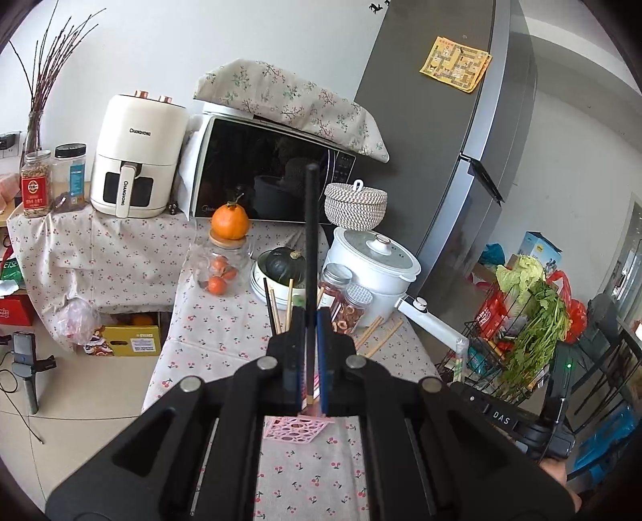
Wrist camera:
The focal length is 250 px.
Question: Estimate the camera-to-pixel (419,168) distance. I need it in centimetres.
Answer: 73.2 cm

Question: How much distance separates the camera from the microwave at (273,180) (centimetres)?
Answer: 61.7 cm

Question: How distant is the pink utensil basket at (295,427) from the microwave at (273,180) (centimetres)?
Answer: 55.0 cm

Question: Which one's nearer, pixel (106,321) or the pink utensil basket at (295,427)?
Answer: the pink utensil basket at (295,427)

